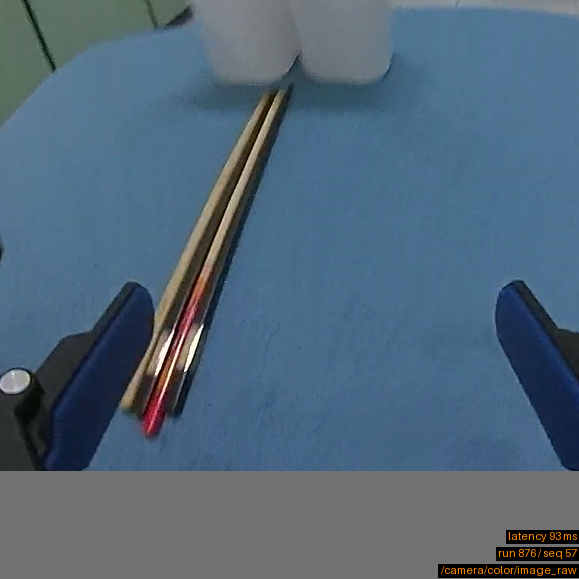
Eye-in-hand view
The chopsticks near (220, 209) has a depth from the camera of 245 mm.
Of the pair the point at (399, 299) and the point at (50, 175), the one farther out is the point at (50, 175).
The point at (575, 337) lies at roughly 80 mm from the camera.
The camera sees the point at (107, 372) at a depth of 89 mm.
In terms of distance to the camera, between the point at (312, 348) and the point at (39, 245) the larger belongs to the point at (39, 245).
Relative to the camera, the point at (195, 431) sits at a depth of 169 mm.
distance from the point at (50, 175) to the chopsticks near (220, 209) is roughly 157 mm
